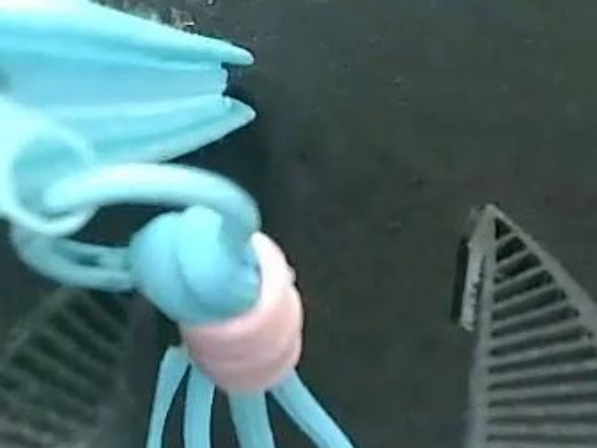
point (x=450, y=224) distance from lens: 23.1 cm.
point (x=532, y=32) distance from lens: 26.9 cm.
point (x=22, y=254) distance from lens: 22.2 cm.
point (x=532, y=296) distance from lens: 11.1 cm.
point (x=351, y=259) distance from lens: 22.4 cm.
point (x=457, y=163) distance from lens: 24.1 cm.
